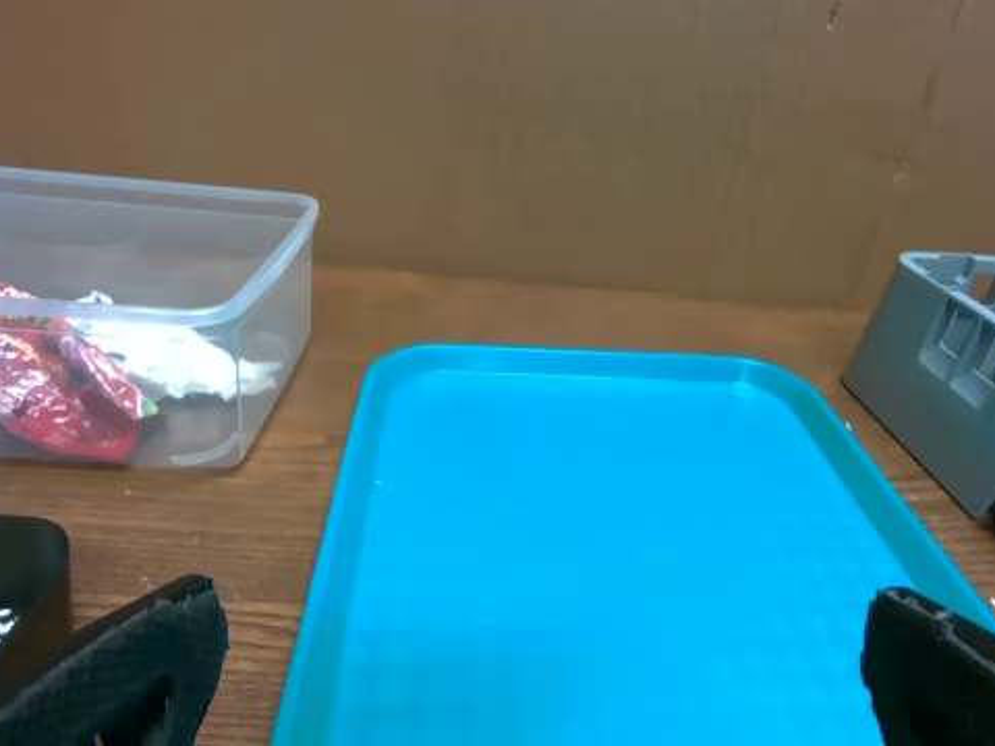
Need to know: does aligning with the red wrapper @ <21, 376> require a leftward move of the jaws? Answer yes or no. yes
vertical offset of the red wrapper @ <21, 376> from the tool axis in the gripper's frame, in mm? down: 63 mm
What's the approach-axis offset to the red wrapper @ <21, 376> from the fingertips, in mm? 204 mm
